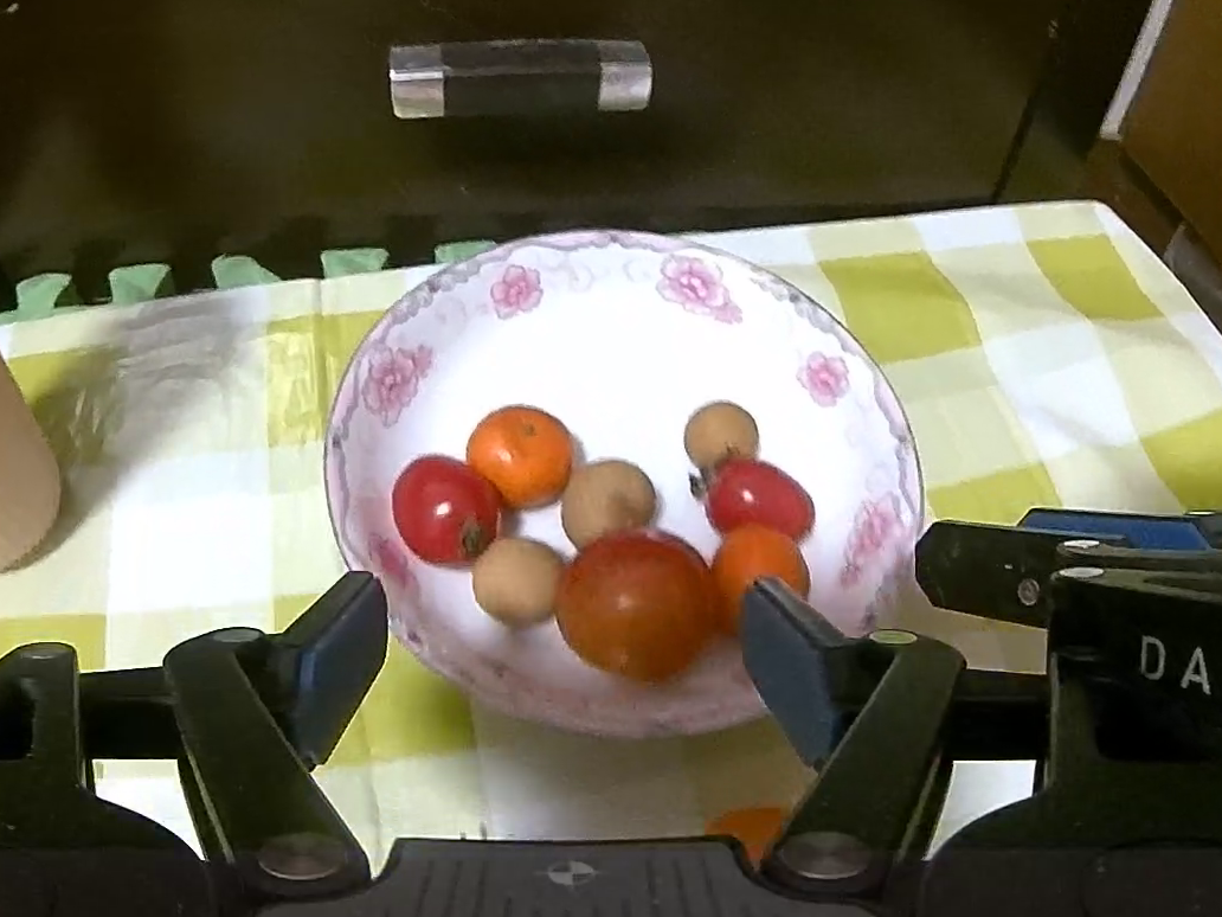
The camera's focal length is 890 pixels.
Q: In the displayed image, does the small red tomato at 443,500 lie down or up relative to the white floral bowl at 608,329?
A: Down
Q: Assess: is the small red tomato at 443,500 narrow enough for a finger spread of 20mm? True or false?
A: False
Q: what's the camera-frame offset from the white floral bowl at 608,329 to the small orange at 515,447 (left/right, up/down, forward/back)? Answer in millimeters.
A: Left by 30mm, down by 39mm and back by 59mm
